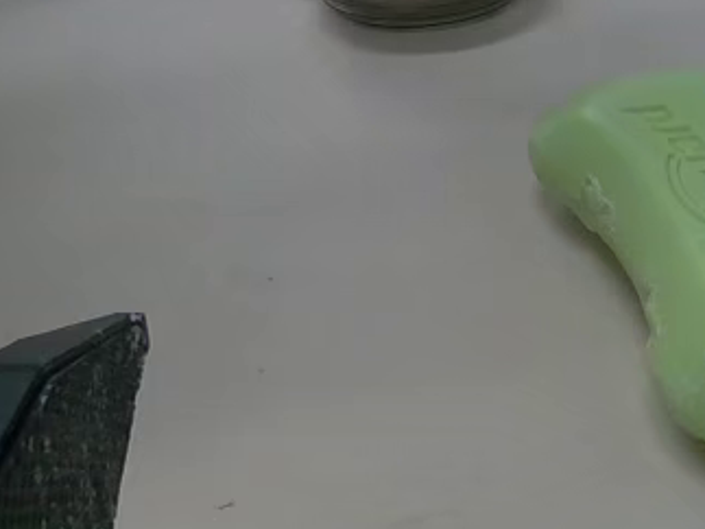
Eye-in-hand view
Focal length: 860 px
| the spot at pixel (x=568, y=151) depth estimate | 7.0 in |
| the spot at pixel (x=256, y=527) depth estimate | 5.6 in |
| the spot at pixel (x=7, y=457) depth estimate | 2.6 in |
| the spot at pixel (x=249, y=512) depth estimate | 5.7 in |
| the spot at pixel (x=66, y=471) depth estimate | 3.0 in |
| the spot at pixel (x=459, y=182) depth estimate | 7.8 in |
